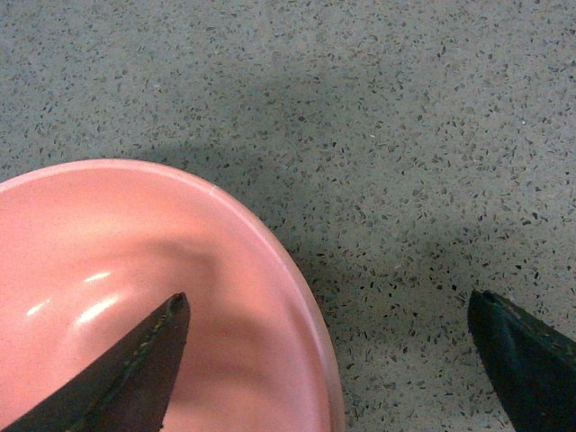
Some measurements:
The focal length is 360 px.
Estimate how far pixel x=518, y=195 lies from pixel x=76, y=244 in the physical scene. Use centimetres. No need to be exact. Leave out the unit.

17

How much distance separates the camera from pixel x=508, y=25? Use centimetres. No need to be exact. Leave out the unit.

17

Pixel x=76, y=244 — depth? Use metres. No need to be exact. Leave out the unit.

0.13

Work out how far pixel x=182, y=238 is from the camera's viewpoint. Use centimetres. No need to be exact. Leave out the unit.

13

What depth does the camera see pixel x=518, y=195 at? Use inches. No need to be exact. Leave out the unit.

6

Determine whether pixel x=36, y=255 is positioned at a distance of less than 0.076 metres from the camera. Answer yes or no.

No

